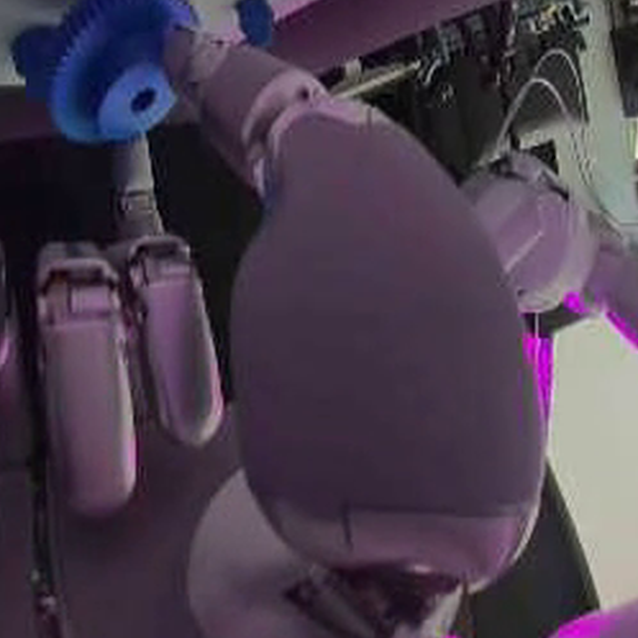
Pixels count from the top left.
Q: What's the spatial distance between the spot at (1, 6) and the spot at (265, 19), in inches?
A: Approximately 5.4 in
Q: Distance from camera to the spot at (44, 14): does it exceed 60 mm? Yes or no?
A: Yes
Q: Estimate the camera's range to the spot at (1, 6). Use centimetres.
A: Approximately 6.0 cm
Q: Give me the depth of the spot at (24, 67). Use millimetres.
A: Approximately 84 mm
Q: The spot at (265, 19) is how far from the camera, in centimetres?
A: Approximately 16.0 cm
